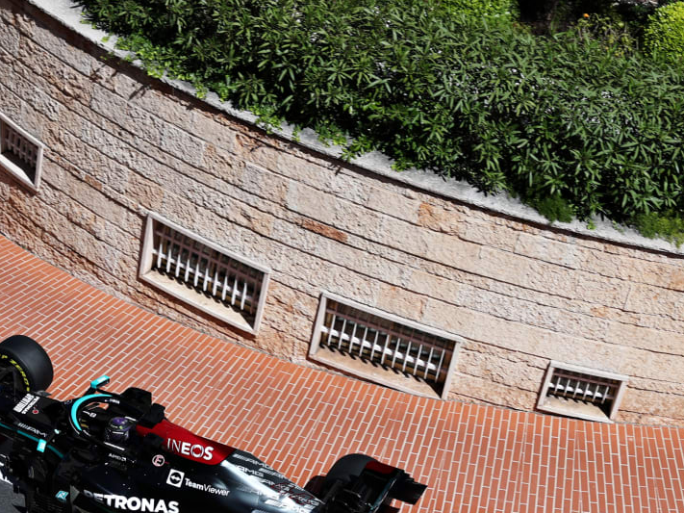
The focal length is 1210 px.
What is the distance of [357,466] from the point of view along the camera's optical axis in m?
9.48

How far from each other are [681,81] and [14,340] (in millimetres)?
6255

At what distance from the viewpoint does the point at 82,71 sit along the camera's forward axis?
11.1 m

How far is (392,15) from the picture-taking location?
10763mm

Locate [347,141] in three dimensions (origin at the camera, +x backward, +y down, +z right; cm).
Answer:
(-1034, -97, 5)

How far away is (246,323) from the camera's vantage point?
11.4 metres

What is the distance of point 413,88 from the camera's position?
10217mm

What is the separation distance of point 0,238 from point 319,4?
434 cm

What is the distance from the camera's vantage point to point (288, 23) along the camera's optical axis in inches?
416

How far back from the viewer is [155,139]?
35.8 feet

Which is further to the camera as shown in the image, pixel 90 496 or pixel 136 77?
pixel 136 77

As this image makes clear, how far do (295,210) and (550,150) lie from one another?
222 centimetres

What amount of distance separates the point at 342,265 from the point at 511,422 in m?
2.14

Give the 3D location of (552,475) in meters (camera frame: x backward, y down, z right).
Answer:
(-10.56, 1.90, 1.82)

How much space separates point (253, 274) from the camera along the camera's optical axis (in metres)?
11.2

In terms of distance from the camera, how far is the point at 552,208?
1007cm

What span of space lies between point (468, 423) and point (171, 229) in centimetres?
328

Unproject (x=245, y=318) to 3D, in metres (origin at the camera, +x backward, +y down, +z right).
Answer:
(-11.51, 0.59, -0.92)

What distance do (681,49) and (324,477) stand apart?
24.1ft

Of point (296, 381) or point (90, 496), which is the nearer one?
point (90, 496)

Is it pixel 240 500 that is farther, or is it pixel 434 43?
pixel 434 43
